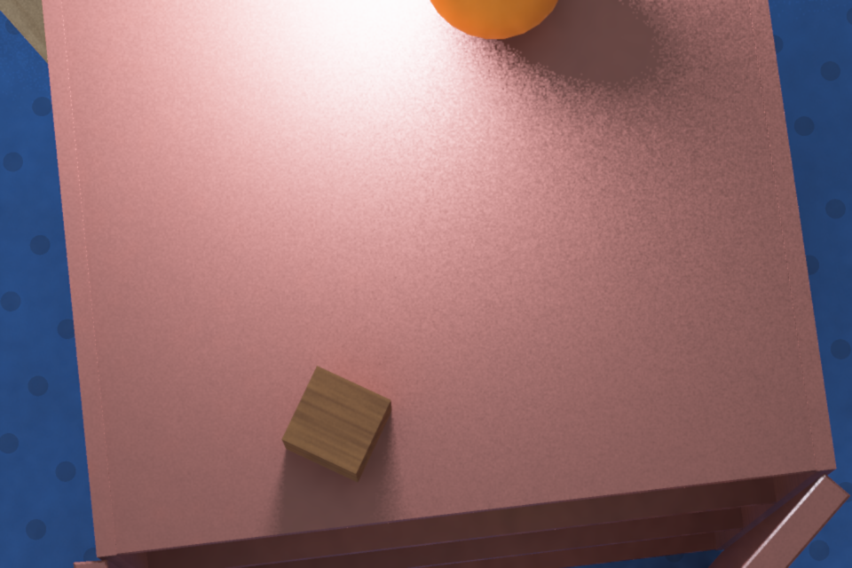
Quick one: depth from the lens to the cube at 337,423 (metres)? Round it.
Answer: 1.1 meters
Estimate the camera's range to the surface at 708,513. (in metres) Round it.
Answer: 1.4 meters
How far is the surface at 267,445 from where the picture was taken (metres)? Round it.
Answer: 1.1 meters
